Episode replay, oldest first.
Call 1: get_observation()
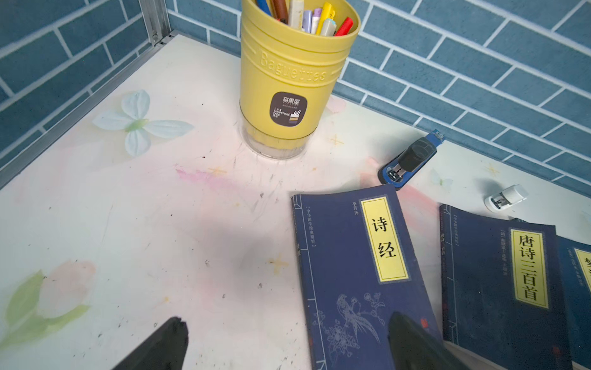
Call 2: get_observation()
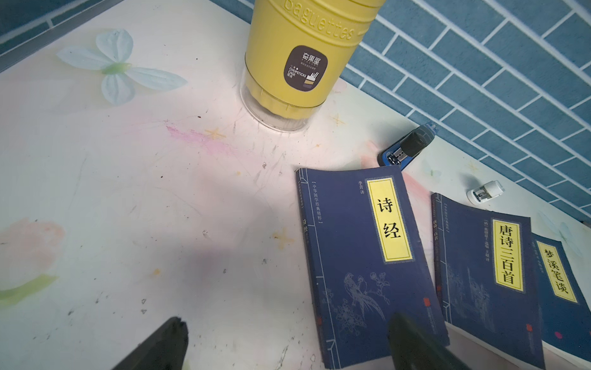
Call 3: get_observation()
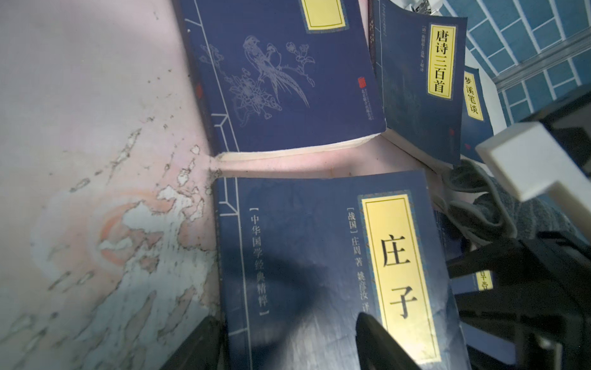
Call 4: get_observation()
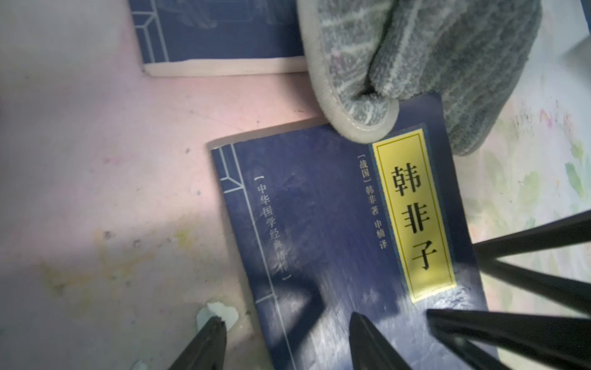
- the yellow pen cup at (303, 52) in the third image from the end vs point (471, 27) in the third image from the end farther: Point (471, 27) in the third image from the end.
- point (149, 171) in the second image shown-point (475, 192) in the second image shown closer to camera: Point (149, 171) in the second image shown.
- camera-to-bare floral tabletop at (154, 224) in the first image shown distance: 22.4 cm.
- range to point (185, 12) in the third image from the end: 32.9 cm.
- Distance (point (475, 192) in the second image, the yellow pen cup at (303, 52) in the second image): 37.9 cm.
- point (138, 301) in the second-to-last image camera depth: 8.0 cm.
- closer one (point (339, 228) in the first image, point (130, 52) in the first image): Point (339, 228) in the first image.
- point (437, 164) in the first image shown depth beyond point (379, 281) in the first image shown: 15.9 cm.
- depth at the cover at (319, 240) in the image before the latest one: 10.9 cm.
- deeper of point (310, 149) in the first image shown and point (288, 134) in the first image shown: Point (310, 149) in the first image shown.
